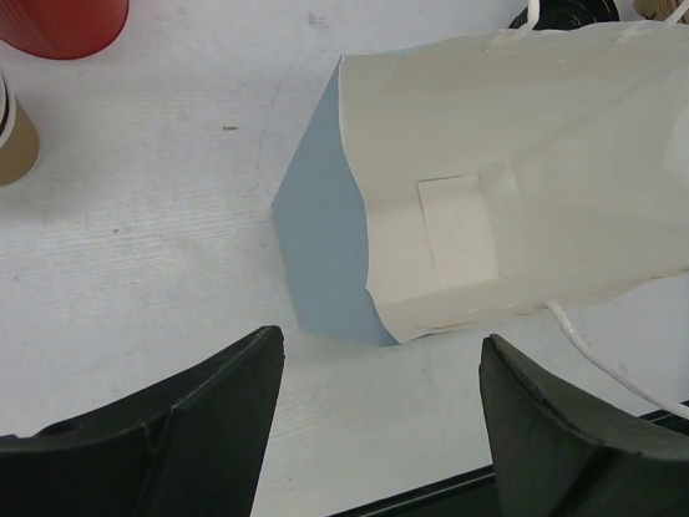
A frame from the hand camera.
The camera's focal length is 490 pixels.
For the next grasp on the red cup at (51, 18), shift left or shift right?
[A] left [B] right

A

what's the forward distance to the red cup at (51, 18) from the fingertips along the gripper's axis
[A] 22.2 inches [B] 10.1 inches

B

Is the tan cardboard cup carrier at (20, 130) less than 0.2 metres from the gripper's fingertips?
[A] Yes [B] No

B

